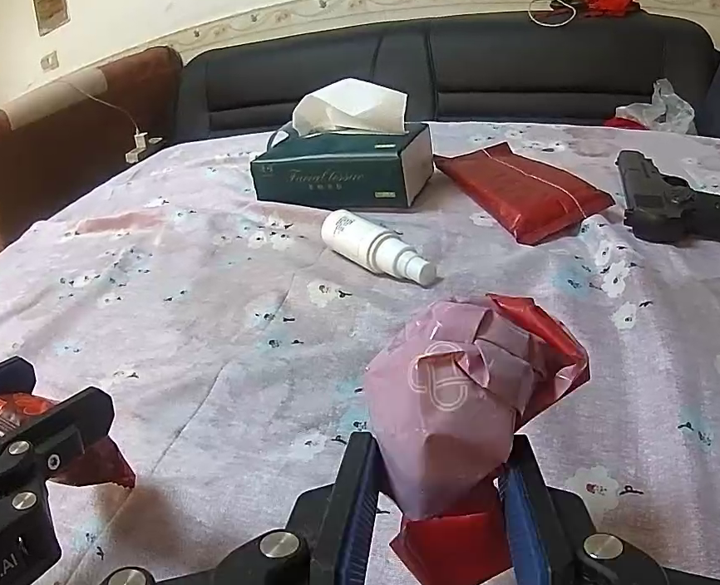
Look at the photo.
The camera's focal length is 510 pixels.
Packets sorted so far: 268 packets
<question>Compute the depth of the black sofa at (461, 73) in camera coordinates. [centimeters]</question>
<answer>I'd estimate 131.9 cm.</answer>
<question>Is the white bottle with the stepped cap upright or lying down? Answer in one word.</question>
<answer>Lying</answer>
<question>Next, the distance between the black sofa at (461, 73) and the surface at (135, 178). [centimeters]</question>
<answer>They're about 99.3 cm apart.</answer>
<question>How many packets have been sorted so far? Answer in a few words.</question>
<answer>268 packets</answer>
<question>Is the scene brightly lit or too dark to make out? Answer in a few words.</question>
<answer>Brightly lit</answer>
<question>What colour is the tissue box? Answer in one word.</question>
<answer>Green</answer>
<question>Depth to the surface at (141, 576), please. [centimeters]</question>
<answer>Looks like 6.9 cm.</answer>
